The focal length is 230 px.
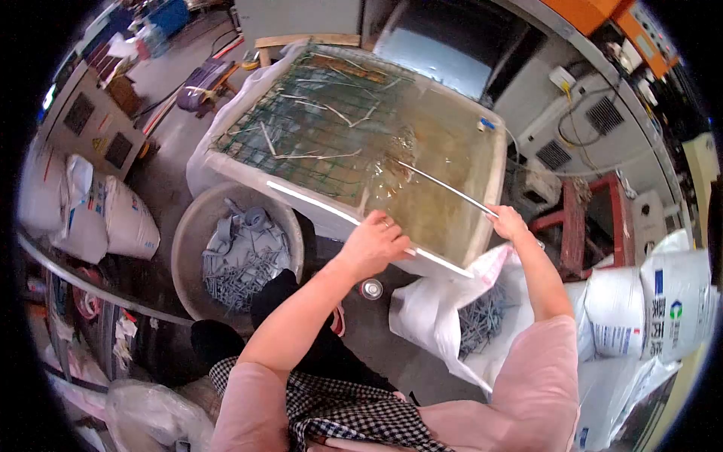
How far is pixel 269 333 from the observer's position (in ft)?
0.946

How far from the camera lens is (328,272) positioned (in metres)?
0.350

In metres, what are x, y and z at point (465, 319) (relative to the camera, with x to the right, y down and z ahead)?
(0.275, 0.253, 0.614)

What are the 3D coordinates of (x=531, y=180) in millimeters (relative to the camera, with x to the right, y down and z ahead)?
(763, -253, 899)

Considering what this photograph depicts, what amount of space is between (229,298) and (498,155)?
1.241 metres

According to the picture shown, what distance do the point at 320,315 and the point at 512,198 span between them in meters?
1.119

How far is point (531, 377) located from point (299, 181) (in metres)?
0.747

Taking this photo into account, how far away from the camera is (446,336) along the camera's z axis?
414 millimetres

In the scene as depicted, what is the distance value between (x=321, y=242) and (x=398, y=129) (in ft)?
1.743

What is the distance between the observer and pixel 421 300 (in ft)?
2.111

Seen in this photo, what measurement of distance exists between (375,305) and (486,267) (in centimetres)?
47.2

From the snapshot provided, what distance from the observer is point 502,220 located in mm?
477

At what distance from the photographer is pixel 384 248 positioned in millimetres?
345

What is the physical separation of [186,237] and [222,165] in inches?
13.26

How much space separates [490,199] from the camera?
751 millimetres

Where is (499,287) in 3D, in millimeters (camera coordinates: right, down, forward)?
(427, 181, 682)

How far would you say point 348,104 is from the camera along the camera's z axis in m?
0.818

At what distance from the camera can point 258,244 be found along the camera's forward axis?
2.772 feet
